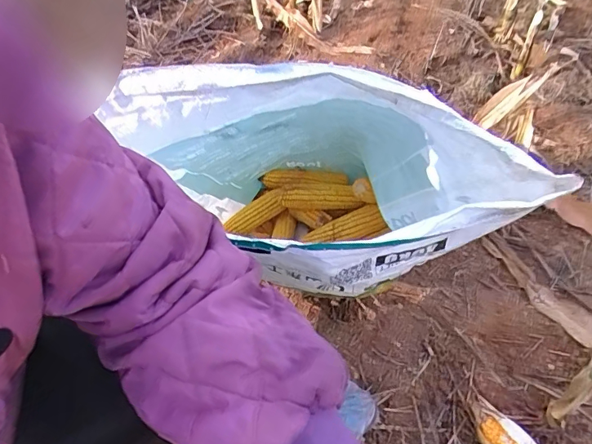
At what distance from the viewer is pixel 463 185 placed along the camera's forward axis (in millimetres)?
509

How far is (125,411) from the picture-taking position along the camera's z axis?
1.119ft

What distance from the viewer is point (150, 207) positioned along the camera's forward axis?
0.28m

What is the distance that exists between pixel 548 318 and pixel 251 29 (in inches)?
61.67

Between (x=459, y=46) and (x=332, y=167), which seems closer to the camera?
(x=332, y=167)

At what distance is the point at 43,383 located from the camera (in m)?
0.35

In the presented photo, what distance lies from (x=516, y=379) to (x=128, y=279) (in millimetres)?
742

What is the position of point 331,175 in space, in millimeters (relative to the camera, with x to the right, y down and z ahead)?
(81, -105, 1028)

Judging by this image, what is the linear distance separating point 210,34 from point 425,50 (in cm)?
82.2

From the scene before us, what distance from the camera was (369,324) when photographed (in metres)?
0.83

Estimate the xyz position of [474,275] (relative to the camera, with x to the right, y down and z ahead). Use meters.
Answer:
(0.363, 0.108, 0.927)

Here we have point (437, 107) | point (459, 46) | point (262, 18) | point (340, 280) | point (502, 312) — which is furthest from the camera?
point (262, 18)

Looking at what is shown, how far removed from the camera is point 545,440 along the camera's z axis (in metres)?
0.72

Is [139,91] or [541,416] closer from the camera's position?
[139,91]

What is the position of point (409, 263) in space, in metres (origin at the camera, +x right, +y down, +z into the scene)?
(0.112, 0.041, 0.453)

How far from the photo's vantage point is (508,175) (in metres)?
0.40

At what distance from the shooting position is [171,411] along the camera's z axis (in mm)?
273

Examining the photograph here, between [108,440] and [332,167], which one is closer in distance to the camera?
[108,440]

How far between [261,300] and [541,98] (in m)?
1.39

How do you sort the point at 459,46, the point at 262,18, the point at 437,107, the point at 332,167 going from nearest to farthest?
1. the point at 437,107
2. the point at 332,167
3. the point at 459,46
4. the point at 262,18

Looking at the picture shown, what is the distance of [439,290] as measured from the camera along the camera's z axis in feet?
3.00

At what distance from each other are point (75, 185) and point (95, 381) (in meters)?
0.18

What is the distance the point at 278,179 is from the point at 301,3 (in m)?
1.24
